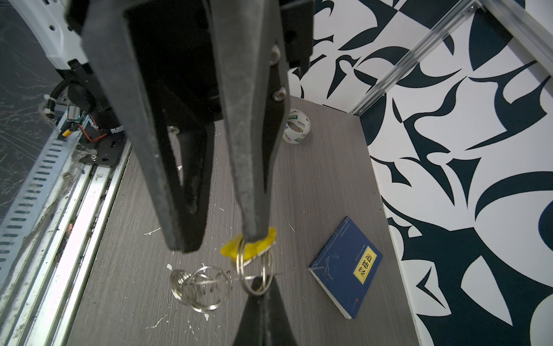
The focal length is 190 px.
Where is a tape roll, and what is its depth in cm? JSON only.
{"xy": [298, 118], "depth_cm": 59.3}
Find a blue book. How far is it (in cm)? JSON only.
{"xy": [344, 265], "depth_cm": 46.5}
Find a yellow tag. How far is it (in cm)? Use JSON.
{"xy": [363, 267], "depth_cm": 47.9}
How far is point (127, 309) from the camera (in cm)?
31.1
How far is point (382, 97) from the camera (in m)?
0.719
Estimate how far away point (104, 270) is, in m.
0.320
